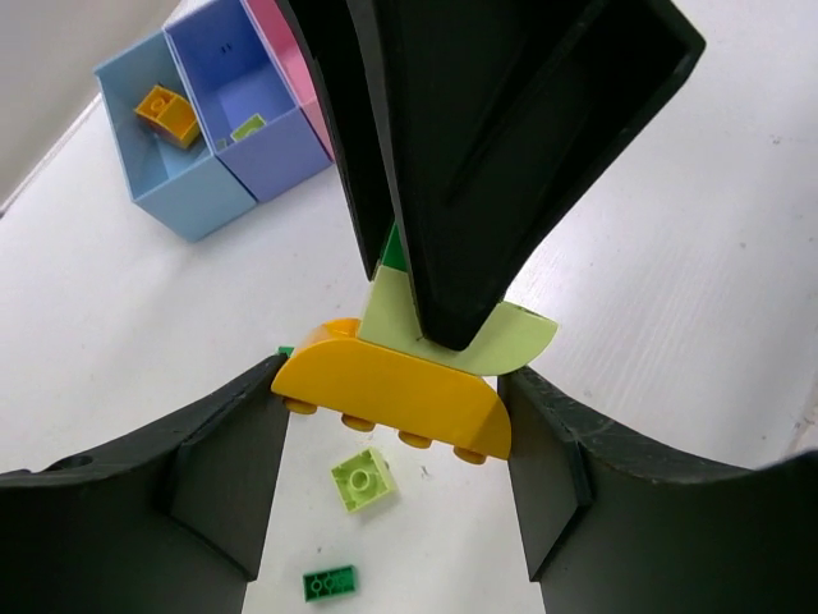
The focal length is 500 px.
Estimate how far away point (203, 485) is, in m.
0.088
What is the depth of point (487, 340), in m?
0.124
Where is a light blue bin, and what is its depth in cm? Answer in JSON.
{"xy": [185, 188], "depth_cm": 39.1}
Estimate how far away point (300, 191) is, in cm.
44.1
